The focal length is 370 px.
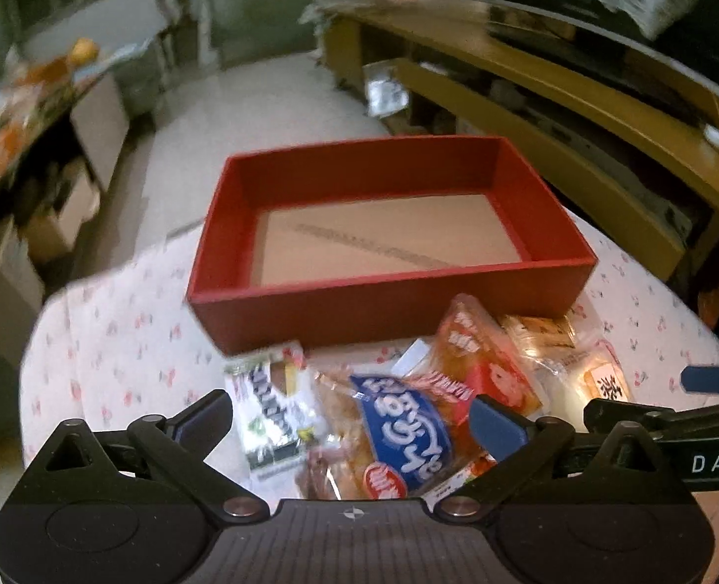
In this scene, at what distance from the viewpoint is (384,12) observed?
83.7 centimetres

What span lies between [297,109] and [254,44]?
1353 millimetres

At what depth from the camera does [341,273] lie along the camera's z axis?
12.19 inches

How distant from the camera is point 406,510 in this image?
0.058 metres

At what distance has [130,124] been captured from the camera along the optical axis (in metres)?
1.300

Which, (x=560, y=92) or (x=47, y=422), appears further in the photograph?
(x=560, y=92)

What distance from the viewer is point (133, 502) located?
50mm

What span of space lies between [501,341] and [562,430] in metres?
0.126

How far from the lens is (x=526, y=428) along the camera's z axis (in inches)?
3.68

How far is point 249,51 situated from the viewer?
2.085m

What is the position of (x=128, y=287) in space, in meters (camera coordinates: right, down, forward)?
(-0.223, -0.007, 0.309)

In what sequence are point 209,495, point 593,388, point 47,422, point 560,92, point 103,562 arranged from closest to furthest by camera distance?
point 103,562 < point 209,495 < point 593,388 < point 47,422 < point 560,92

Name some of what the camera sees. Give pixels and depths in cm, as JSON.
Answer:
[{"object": "blue-labelled bread pack", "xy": [398, 438], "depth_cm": 16.1}, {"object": "green seaweed packet", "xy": [269, 418], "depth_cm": 21.4}, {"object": "open red box", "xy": [388, 304], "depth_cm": 23.6}]

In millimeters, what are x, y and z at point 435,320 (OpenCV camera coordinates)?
(53, 20, 255)

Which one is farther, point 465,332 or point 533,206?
point 533,206

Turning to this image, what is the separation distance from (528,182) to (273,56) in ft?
8.077

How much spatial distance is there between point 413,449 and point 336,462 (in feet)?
0.151

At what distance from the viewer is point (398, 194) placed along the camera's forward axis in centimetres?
37.8
